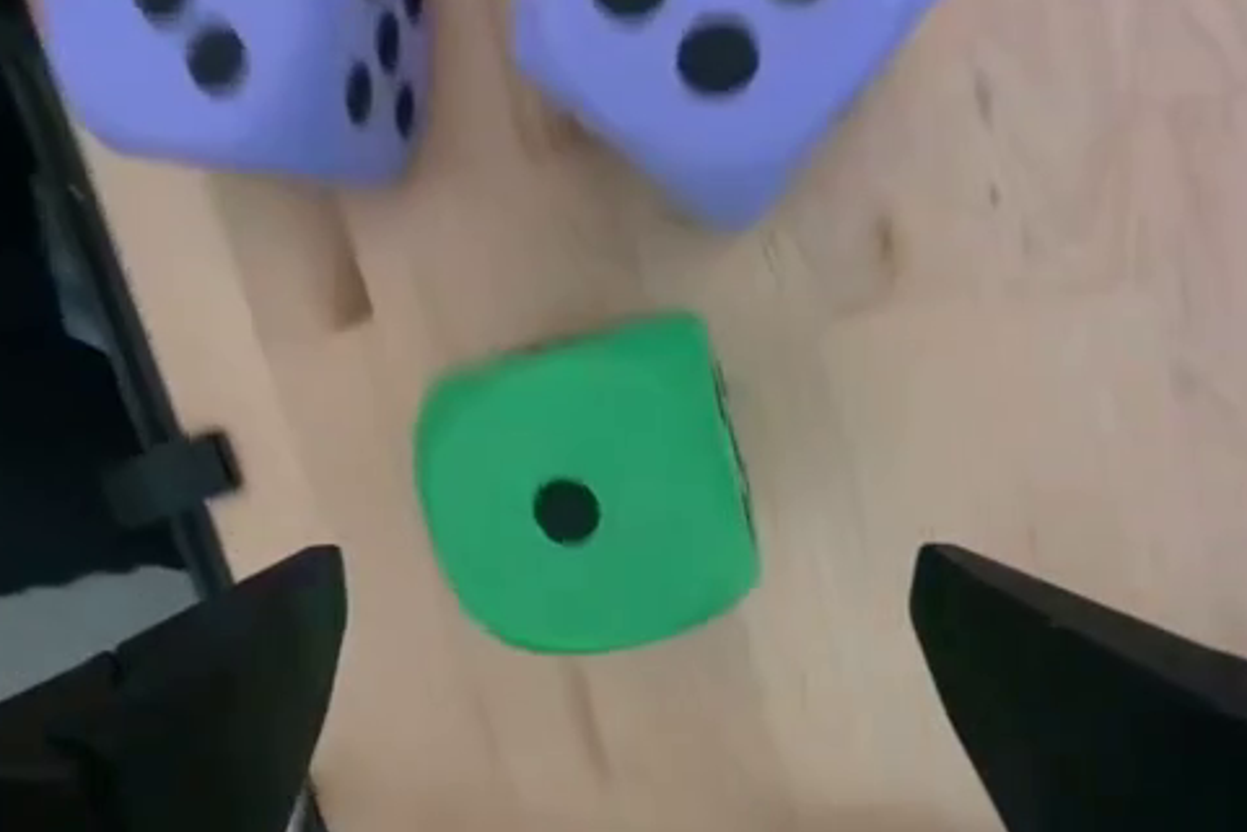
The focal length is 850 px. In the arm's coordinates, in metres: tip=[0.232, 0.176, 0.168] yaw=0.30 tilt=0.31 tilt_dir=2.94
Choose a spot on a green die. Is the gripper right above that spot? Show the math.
Green die: pixel (589, 493)
Going straight down, the gripper lands at: (704, 437)
Gap right in the picture ≈ -0.027 m
Gap up in the picture ≈ -0.015 m
Picture right, in the arm's axes = (cos(yaw), sin(yaw)) = (cos(0.30), sin(0.30)) = (0.955, 0.296)
Picture up, in the arm's axes = (-sin(yaw), cos(yaw)) = (-0.296, 0.955)
Move = gap right × picture right + gap up × picture up = -0.027 × (0.955, 0.296) + (-0.015) × (-0.296, 0.955) = (-0.021, -0.022) m
New position = tip + move = (0.232, 0.176) + (-0.021, -0.022) = (0.211, 0.154) m
Distance to move = √((-0.021)² + (-0.022)²) = 0.030 m
Lined up (within 0.02 m)? 0.030 ≥ 0.02, so no
